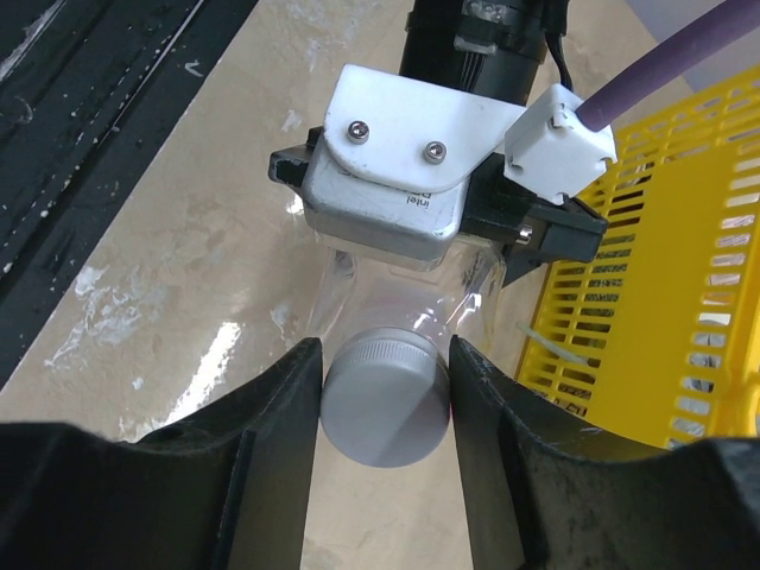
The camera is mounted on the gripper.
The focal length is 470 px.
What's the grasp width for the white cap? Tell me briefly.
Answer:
The width of the white cap is 3.7 cm.
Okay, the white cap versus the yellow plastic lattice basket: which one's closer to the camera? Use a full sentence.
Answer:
Of the white cap and the yellow plastic lattice basket, the lower depth value goes to the white cap.
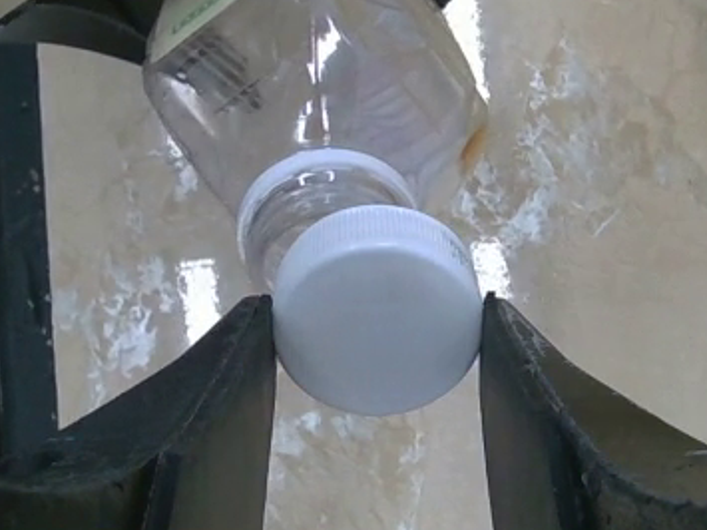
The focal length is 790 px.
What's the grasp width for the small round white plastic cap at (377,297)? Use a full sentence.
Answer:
The width of the small round white plastic cap at (377,297) is 3.7 cm.
